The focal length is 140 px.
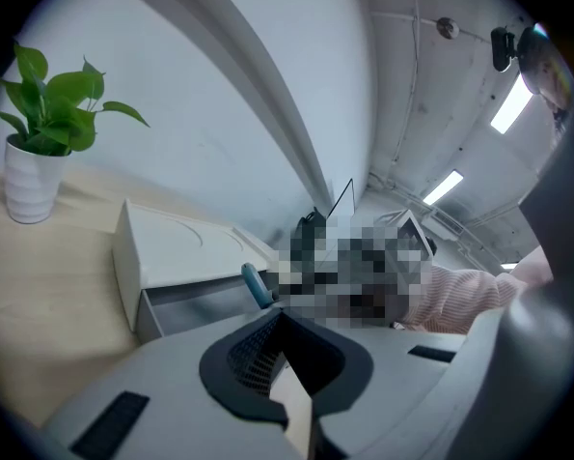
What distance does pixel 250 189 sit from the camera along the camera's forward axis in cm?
99.5

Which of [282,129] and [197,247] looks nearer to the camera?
[197,247]

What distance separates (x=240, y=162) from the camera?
81.4 centimetres

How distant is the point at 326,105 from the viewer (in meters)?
0.858

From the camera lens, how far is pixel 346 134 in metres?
1.331

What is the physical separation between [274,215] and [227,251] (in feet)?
3.861

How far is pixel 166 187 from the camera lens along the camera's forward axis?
54.9cm

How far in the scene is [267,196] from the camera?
1178 millimetres

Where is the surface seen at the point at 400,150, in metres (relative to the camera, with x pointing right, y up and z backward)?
(2.207, 1.546, -2.229)

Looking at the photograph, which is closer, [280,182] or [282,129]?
[282,129]

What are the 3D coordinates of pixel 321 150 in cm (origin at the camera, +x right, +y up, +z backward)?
(29.1, 66.3, -111.7)

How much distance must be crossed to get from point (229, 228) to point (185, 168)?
1.672 ft

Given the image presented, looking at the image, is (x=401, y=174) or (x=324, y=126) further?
(x=401, y=174)

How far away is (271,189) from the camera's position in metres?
1.170

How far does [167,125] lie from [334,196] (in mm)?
1930

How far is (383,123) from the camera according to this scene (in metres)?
1.859

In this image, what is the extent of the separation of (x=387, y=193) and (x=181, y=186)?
444.0cm

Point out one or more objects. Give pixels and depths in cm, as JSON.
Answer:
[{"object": "box", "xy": [174, 250], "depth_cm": 14.3}]
